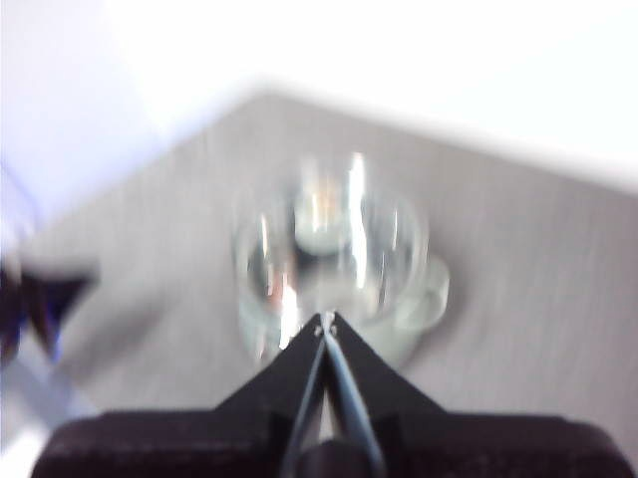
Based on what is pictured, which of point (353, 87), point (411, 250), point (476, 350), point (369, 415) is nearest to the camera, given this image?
point (369, 415)

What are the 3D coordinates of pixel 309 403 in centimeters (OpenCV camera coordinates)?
(-0.4, 3.4, 9.3)

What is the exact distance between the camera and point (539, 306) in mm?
613

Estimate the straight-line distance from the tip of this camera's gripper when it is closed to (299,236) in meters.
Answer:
0.40

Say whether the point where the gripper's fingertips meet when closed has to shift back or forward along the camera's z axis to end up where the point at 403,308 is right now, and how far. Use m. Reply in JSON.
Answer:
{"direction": "forward", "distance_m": 0.352}

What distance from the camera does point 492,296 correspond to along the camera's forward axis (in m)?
0.63

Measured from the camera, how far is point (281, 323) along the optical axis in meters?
0.48

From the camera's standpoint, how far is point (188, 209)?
83.4 cm

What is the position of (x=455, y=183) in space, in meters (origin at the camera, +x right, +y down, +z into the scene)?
(0.229, -0.096, 0.805)

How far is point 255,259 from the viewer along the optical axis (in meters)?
0.58

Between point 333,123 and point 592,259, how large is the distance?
0.56m

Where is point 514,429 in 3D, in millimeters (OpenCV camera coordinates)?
(23, 24, 56)

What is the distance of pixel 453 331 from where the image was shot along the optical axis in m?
0.60

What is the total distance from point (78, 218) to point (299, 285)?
485mm

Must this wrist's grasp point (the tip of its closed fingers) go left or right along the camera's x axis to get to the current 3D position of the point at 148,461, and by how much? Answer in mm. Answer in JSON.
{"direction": "left", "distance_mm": 21}

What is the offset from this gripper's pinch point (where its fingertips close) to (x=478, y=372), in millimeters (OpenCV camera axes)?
(187, 141, 421)

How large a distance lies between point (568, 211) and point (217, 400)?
23.82 inches

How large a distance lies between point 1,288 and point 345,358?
529mm

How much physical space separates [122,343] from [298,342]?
24.34 inches

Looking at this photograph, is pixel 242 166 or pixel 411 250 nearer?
pixel 411 250

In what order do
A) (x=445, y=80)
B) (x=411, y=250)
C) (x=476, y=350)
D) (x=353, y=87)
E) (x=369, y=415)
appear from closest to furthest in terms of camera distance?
1. (x=369, y=415)
2. (x=411, y=250)
3. (x=476, y=350)
4. (x=445, y=80)
5. (x=353, y=87)

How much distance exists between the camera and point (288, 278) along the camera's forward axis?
25.07 inches

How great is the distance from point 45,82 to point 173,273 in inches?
18.77

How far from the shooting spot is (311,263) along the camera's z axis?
0.66m

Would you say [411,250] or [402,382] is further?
[411,250]

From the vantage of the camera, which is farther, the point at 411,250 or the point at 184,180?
the point at 184,180

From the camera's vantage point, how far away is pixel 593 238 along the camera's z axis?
68.6 centimetres
